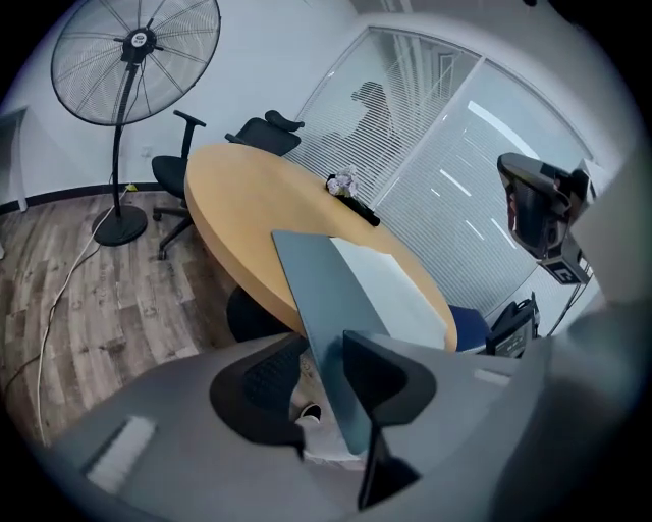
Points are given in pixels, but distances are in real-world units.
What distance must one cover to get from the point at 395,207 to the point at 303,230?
929mm

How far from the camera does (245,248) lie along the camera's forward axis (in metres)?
0.12

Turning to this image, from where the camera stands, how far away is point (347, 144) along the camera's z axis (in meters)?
1.00

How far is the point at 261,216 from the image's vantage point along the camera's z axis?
16.5 cm

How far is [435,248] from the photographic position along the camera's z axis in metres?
0.83

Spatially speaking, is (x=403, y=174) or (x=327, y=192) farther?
(x=403, y=174)

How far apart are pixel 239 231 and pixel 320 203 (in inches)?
11.27

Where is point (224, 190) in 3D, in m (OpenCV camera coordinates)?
(-0.117, -0.080, 0.159)

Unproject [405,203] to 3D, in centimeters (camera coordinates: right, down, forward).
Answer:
(54.4, -34.1, 88.1)

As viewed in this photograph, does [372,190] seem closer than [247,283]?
No

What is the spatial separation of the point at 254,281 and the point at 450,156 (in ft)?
3.93

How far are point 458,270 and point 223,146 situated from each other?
4.139 feet

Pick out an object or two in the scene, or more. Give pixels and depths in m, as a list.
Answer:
- cover [316,290]: 0.131 m

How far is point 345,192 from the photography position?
1.890ft

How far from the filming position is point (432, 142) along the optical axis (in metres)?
0.70

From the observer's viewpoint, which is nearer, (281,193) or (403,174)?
(281,193)

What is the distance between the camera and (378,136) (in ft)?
2.86

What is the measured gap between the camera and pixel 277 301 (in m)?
0.10
